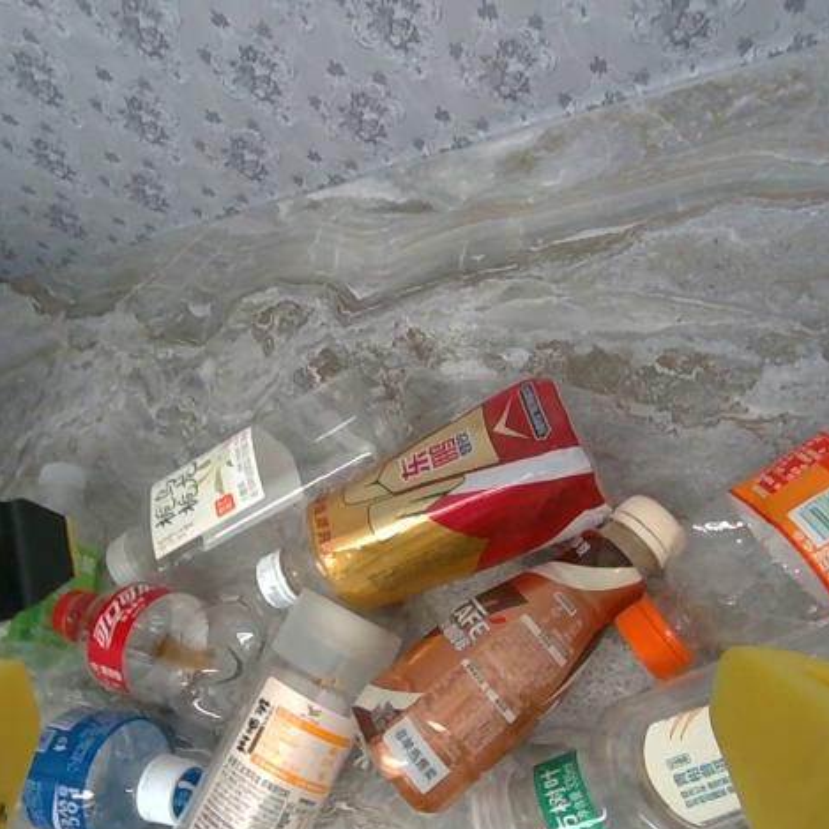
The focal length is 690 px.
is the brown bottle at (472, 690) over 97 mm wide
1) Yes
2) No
2
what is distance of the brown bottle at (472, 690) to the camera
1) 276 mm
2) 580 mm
1
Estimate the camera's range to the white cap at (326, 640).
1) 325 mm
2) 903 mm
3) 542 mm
1
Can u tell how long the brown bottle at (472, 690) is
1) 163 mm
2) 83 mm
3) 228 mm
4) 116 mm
1
